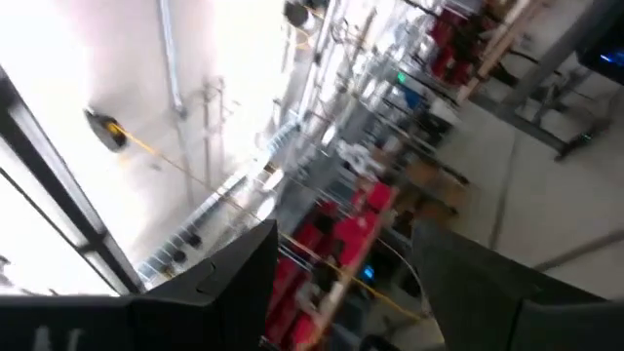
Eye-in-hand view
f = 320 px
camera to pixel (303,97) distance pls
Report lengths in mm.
4550 mm.
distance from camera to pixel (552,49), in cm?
188.2 cm.
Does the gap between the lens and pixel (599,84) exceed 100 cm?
Yes.
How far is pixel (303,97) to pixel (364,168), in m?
1.551 m.
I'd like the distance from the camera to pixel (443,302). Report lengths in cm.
8.4 cm.
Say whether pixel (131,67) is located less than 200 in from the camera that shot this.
Yes.
